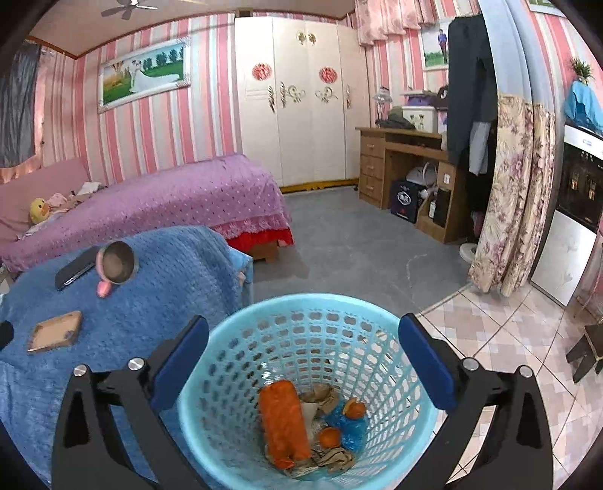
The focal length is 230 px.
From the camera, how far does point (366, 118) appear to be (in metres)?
2.480

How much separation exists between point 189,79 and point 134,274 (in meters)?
2.938

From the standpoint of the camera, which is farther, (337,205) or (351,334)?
(337,205)

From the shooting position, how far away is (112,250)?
31.8cm

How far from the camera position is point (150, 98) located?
1979 millimetres

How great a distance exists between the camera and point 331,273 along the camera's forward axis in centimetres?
119.9

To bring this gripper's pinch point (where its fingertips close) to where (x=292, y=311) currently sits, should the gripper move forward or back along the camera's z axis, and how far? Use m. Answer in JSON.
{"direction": "forward", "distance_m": 0.165}

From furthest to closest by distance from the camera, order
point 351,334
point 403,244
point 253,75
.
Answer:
point 253,75 → point 403,244 → point 351,334

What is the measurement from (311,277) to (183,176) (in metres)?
1.076

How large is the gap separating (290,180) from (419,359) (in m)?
2.587

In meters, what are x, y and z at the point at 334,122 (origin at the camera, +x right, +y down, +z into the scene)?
(0.370, -1.442, 2.385)

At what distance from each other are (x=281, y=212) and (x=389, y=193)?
125.6 cm

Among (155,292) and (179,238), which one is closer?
(155,292)

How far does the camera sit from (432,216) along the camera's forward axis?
152.2cm

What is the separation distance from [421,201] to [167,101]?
3.017 metres

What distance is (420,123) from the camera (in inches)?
62.78

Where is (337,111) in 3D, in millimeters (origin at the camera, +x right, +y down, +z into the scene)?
(407, -1578, 2335)

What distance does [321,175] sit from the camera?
8.603ft

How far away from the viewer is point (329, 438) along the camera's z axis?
10.31 inches

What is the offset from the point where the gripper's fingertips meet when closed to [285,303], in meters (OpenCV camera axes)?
(-0.022, 0.034, 0.159)

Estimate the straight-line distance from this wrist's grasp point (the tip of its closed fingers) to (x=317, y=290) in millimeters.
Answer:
967

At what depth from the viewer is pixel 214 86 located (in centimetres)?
223.0

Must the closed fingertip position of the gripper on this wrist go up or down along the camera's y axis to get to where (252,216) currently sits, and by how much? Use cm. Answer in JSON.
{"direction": "up", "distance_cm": 18.4}

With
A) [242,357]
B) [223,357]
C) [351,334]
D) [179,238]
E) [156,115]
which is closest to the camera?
[223,357]

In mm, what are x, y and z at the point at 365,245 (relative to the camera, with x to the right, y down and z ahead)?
(399, -11, 1437)

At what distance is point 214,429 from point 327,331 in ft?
0.659

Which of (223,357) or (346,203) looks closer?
(223,357)
